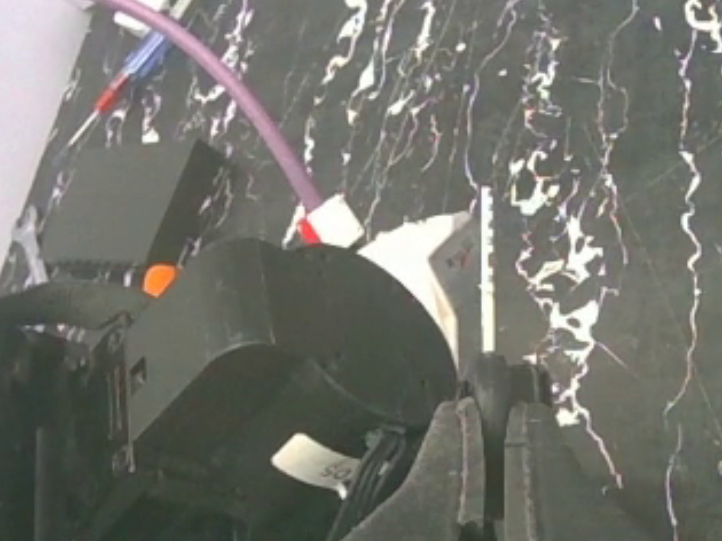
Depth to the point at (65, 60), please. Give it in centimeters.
108.3 centimeters or so.

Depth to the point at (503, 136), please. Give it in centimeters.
56.4 centimeters or so.

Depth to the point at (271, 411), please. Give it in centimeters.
23.5 centimeters or so.

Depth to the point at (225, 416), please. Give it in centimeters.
23.4 centimeters or so.

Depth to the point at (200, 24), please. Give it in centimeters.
87.8 centimeters or so.

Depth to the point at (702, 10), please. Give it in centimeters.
50.2 centimeters or so.

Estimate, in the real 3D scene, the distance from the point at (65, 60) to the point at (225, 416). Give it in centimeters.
~92.3 centimeters

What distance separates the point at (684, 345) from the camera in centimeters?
Roughly 42.5 centimeters from the viewpoint.

